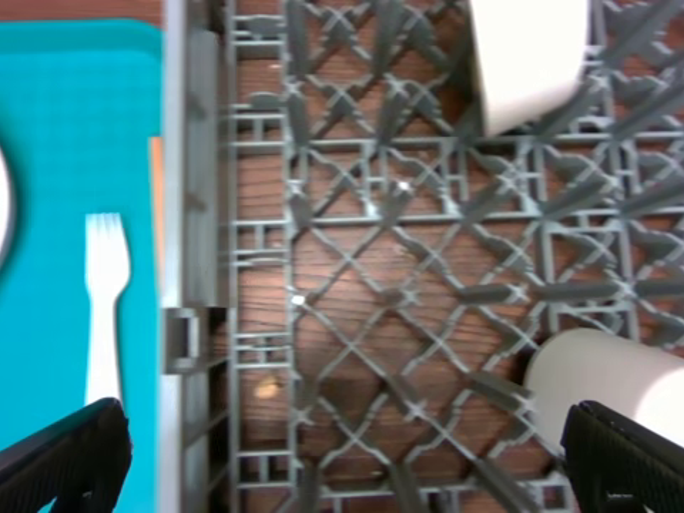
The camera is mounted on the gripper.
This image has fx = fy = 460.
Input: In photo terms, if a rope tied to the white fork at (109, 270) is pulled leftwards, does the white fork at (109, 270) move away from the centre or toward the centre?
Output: away from the centre
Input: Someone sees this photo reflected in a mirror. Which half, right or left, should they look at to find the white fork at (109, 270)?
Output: right
